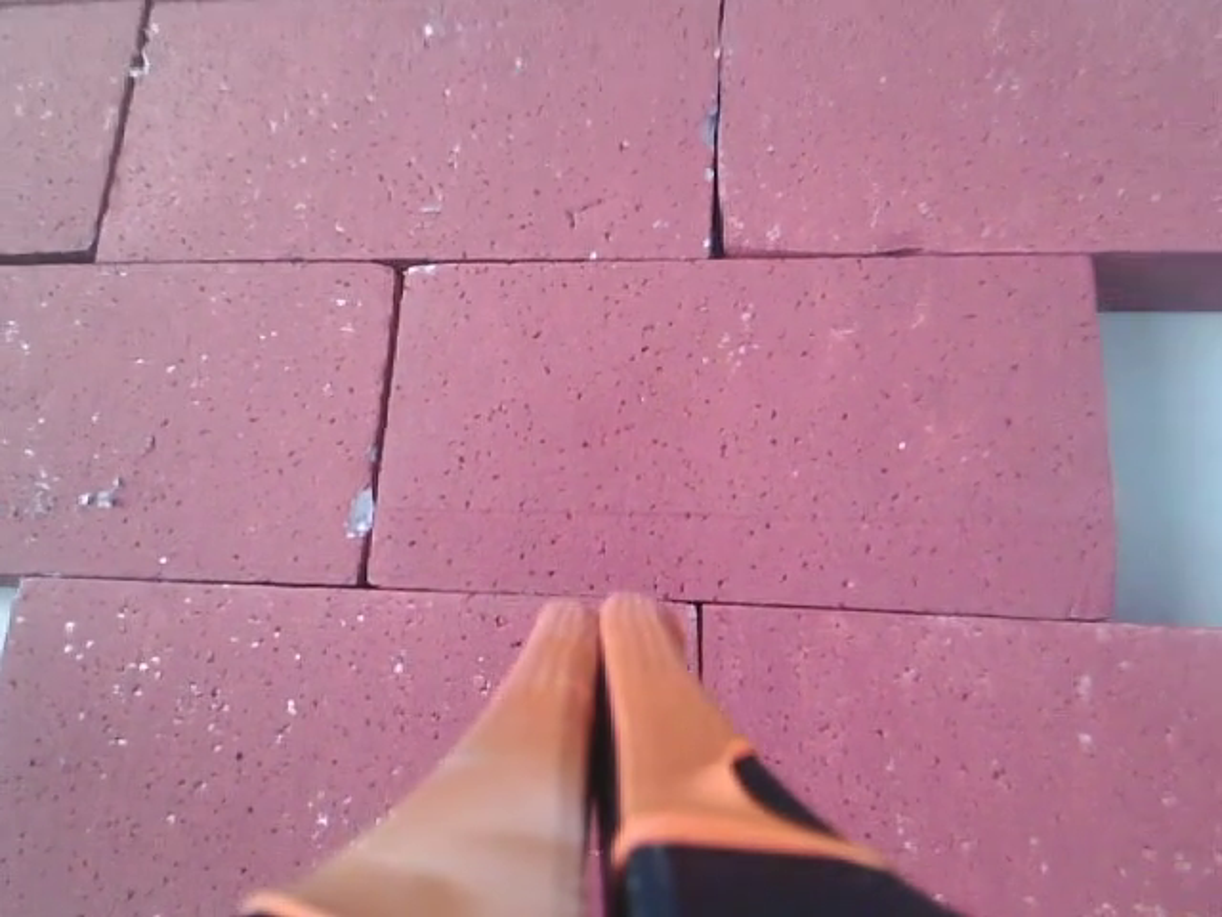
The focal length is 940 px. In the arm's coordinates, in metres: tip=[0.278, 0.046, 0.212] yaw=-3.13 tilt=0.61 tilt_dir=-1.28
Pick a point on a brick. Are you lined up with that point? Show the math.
Brick: at (854, 434)
Spot straight below the gripper: (703, 652)
Offset right in the picture ≈ 0.050 m
Offset up in the picture ≈ 0.070 m
Picture right, in the arm's axes = (cos(yaw), sin(yaw)) = (cos(-3.13), sin(-3.13)) = (-1.000, -0.012)
Picture up, in the arm's axes = (-sin(yaw), cos(yaw)) = (0.012, -1.000)
Move = offset right × picture right + offset up × picture up = 0.050 × (-1.000, -0.012) + 0.070 × (0.012, -1.000) = (-0.049, -0.071) m
Goal = tip + move = (0.278, 0.046) + (-0.049, -0.071) = (0.229, -0.025) m
Distance to move = √((-0.049)² + (-0.071)²) = 0.086 m
Lined up (within 0.02 m)? 0.086 ≥ 0.02, so no
